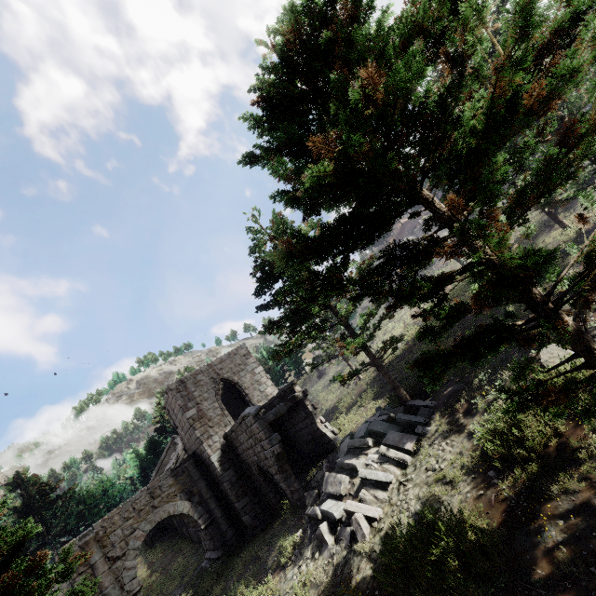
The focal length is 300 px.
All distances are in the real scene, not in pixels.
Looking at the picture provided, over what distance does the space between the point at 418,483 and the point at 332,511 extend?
3191 millimetres

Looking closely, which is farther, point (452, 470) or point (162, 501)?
point (162, 501)

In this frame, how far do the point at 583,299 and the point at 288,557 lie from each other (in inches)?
507

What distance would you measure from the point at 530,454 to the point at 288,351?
8.07m

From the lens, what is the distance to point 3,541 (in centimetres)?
603

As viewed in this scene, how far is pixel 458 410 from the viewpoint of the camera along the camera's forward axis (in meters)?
9.65

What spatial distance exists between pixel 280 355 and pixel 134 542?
521 inches

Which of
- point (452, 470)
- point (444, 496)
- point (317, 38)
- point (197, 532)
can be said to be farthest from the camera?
point (197, 532)

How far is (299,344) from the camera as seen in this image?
41.4 ft

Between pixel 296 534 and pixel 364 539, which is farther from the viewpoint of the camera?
pixel 296 534

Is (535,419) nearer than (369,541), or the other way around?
(535,419)

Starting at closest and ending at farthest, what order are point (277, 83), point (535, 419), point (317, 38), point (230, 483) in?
point (317, 38) < point (277, 83) < point (535, 419) < point (230, 483)

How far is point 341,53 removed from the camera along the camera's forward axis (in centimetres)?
421

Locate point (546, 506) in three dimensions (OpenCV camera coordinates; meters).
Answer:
(4.24, 3.55, 5.09)

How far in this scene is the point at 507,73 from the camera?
300 cm

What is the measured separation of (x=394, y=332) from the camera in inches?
1031

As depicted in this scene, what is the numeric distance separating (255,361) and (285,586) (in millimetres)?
13271

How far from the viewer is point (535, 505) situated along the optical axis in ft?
17.2

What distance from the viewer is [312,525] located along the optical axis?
10859 millimetres

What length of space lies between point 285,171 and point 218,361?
18.8 metres

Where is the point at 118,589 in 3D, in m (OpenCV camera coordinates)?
(-8.68, 14.14, 14.43)

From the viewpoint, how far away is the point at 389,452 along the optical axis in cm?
988

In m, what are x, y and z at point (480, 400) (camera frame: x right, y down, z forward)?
(5.61, 3.17, 9.19)
